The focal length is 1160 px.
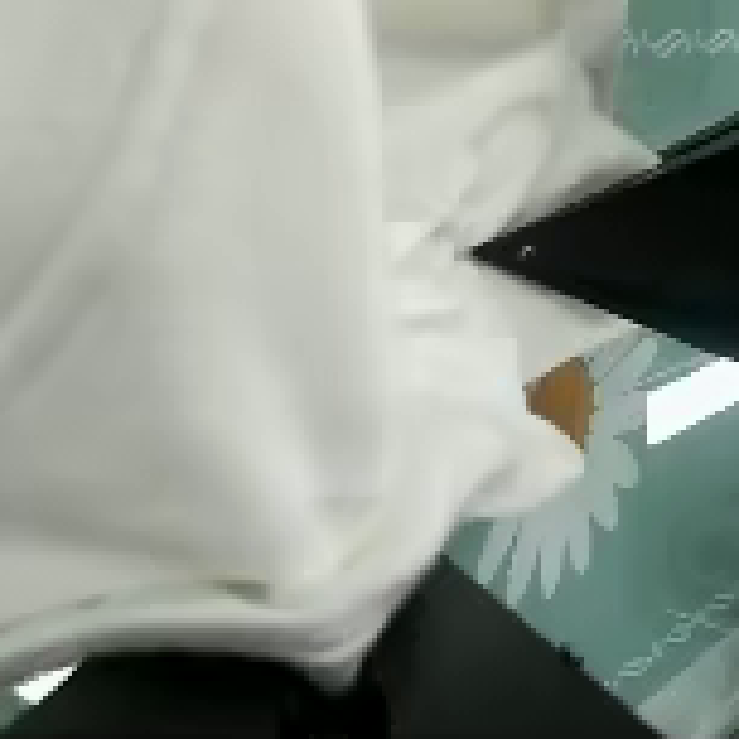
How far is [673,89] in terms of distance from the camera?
0.399m

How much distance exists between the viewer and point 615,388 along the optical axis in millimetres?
404

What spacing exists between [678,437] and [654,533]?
0.038 meters

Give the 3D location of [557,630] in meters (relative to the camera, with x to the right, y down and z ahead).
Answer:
(0.065, 0.090, 0.401)

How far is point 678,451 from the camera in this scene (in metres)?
0.446

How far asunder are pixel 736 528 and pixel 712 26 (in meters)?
0.209

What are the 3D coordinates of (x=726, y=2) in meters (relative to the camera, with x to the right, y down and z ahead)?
(0.128, -0.131, 0.416)

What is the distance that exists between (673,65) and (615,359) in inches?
4.03

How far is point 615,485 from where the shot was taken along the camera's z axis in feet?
1.358

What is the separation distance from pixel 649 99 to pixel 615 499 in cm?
14.0

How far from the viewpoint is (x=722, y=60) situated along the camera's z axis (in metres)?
0.420

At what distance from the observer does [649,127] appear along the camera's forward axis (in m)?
0.391

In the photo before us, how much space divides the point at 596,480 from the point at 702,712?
15.1 cm

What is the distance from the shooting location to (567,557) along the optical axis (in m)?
0.397

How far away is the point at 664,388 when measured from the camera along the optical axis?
1.406ft

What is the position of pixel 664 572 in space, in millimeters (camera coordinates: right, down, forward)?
(114, 79, 452)

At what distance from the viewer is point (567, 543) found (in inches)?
15.59
